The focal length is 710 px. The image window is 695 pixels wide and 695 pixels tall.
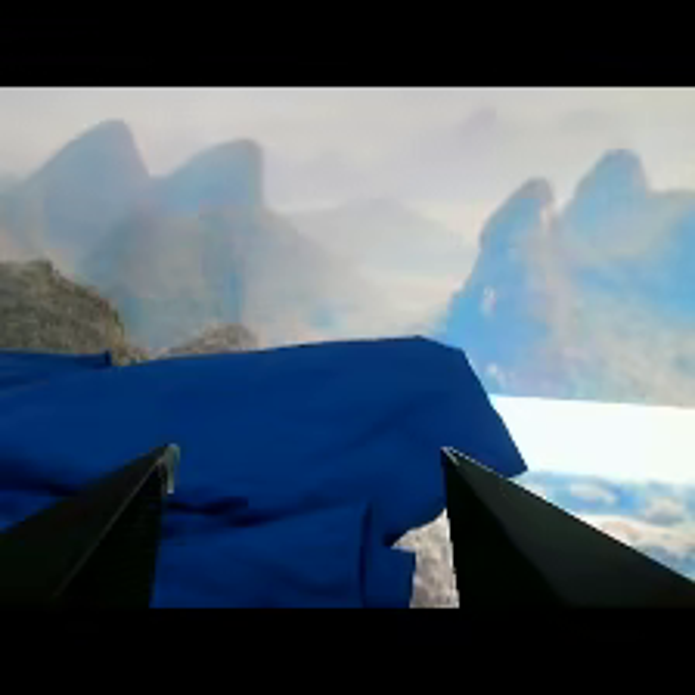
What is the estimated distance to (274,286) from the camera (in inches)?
20.38

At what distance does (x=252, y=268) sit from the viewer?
51.6 cm

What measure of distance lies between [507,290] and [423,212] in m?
0.078

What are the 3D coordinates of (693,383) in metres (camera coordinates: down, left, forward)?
(-0.001, -0.248, 0.453)

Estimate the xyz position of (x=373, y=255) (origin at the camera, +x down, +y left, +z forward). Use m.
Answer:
(-0.090, -0.050, 0.493)

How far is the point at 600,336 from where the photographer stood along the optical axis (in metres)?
0.473

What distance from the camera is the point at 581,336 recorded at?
1.563 feet

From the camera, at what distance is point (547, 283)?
47.5 centimetres

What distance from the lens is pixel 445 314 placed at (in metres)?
0.497

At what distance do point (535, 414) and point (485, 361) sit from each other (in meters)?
0.049

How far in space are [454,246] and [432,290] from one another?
33mm

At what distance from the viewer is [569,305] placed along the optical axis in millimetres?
476

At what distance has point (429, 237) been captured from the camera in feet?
1.576

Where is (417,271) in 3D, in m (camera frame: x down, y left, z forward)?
(-0.078, -0.079, 0.491)

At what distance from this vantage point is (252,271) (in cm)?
51.7
